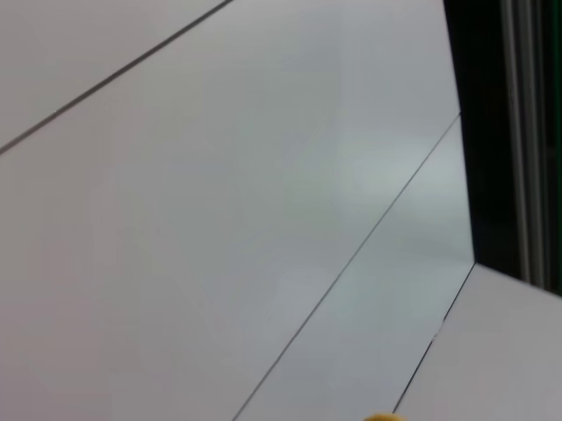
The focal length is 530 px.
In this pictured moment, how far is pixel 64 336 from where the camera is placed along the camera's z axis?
42.1 cm

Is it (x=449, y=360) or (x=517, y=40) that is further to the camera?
(x=517, y=40)

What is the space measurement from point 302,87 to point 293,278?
0.734ft

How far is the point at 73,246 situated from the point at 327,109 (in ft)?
1.142

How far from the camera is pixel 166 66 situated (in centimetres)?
45.9

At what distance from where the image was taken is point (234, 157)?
0.534 m

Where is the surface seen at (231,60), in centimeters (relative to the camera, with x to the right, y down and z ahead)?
(-4.2, -14.6, 51.3)

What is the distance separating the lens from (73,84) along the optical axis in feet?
1.313

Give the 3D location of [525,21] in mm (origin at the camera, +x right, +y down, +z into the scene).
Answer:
(920, -705, 1985)

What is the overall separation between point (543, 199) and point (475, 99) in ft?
1.644

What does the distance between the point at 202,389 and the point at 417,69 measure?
547 millimetres

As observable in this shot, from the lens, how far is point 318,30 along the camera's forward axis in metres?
0.607

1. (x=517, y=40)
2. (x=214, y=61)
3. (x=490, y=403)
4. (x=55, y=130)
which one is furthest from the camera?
(x=517, y=40)

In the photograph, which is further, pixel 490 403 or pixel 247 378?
pixel 490 403

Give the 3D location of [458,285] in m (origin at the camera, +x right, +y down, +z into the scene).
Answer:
(0.373, 0.148, 1.094)

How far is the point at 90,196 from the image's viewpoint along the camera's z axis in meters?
0.423

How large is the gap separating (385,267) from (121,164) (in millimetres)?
499

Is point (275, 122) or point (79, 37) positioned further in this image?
point (275, 122)

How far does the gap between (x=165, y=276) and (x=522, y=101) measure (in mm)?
1944

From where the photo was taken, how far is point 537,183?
2.148 metres

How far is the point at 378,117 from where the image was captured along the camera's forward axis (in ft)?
2.418

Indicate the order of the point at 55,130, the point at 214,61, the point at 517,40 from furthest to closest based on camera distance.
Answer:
the point at 517,40, the point at 214,61, the point at 55,130

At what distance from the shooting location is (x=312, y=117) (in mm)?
622
